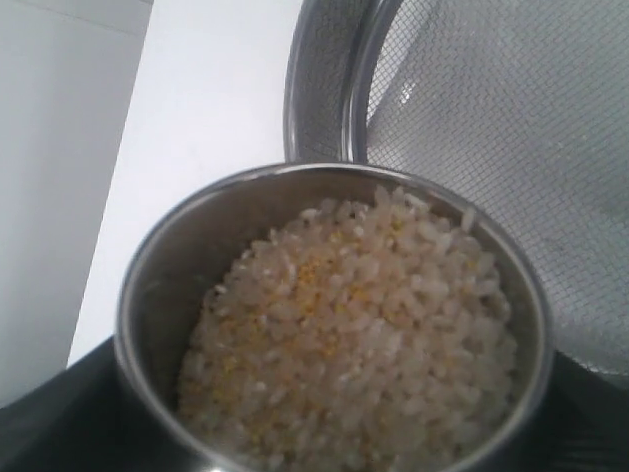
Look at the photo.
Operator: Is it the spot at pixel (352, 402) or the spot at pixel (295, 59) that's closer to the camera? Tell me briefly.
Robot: Closer: the spot at pixel (352, 402)
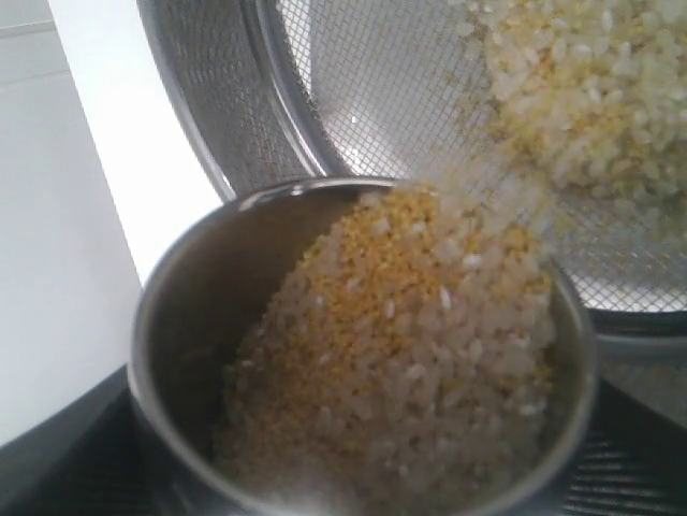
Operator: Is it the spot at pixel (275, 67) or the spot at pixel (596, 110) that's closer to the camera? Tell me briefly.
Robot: Closer: the spot at pixel (596, 110)
